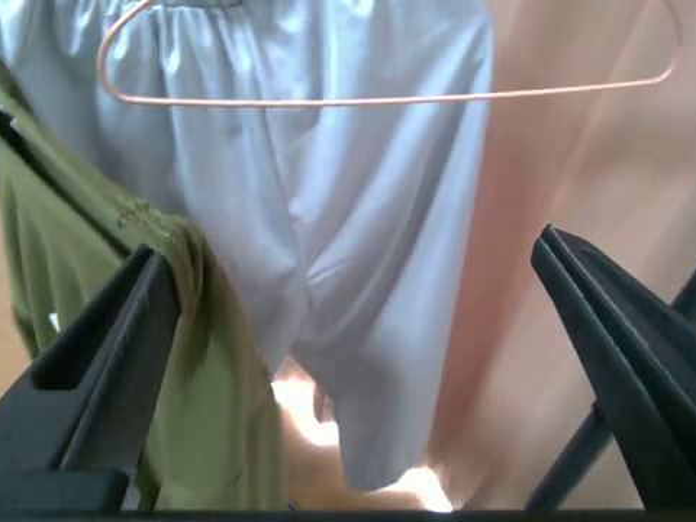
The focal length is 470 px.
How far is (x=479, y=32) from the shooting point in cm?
37.8

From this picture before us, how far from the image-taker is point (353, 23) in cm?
35.2

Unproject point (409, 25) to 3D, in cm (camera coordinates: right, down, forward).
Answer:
(4.8, -18.3, 36.6)

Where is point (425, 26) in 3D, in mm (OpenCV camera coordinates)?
(61, -184, 371)

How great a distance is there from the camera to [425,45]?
0.377 meters

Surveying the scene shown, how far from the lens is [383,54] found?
36.7 centimetres

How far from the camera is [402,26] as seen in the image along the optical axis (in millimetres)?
364

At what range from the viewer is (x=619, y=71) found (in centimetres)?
41.4

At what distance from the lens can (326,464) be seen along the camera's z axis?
935 mm

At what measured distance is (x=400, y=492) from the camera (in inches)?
35.94

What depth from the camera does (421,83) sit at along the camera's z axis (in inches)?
15.41

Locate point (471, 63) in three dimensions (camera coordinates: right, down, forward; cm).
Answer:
(10.1, -16.1, 38.7)
